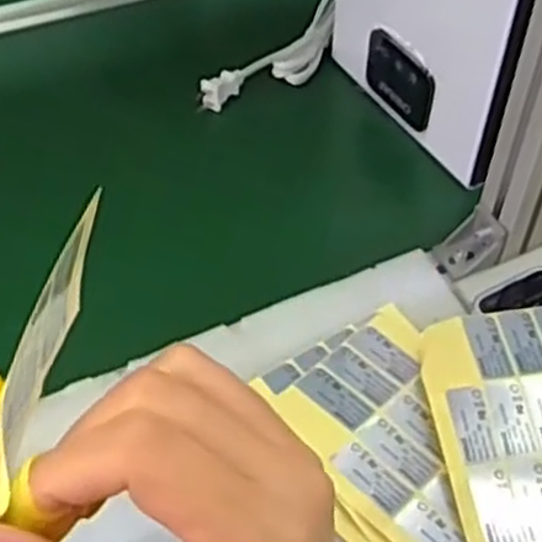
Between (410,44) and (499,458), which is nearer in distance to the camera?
(499,458)

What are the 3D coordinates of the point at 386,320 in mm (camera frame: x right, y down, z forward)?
(82, 36, 608)

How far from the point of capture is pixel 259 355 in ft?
1.946

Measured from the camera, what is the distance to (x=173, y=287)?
3.188ft

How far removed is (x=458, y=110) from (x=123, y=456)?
55.5 cm

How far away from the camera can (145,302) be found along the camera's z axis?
0.980m

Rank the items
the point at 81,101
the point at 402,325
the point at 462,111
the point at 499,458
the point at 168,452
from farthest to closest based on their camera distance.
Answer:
the point at 81,101 > the point at 462,111 > the point at 402,325 > the point at 499,458 > the point at 168,452

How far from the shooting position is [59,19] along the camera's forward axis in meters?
0.874

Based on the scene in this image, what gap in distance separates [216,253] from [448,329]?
41.8cm

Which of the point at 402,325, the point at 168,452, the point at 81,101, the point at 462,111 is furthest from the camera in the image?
the point at 81,101

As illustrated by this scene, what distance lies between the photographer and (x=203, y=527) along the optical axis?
0.189 metres

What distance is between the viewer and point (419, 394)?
56.6 cm

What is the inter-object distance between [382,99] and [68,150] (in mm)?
346

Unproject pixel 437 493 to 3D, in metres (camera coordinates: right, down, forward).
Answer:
(0.103, 0.137, 0.519)

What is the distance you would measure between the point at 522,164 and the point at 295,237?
1.174 ft

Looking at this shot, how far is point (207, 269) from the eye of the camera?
3.148 ft

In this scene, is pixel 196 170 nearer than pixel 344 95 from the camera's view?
No

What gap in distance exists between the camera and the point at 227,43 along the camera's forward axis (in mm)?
939

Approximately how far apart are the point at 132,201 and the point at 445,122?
39.8cm

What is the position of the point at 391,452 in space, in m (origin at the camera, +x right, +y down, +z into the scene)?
(0.077, 0.116, 0.539)

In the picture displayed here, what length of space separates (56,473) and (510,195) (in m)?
0.487

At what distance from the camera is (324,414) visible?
0.554 metres

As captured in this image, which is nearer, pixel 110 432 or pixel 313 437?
pixel 110 432
